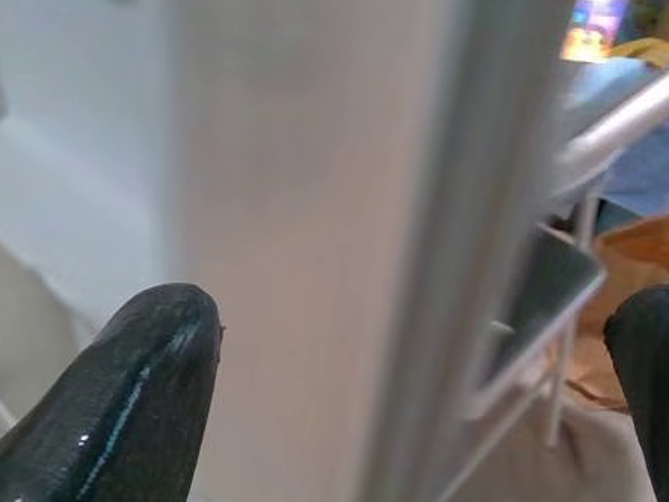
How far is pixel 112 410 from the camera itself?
67 mm

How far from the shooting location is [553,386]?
982 millimetres

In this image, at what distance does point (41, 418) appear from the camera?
6.6cm

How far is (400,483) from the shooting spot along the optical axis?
30.9cm

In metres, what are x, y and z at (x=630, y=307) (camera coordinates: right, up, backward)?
(0.048, -0.009, -0.095)

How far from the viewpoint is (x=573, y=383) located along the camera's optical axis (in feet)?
3.742

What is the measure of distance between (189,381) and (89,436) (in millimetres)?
21

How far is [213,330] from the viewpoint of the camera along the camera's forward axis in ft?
0.312

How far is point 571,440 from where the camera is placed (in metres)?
1.050

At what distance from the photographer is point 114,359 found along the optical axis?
74 mm

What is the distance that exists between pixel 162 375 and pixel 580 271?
0.805 meters

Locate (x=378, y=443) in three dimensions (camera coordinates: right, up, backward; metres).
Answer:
(0.021, -0.095, -0.292)

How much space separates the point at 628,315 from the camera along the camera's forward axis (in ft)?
0.311

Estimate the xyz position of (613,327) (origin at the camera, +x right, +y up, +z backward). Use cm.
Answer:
(4.7, -1.3, -9.9)
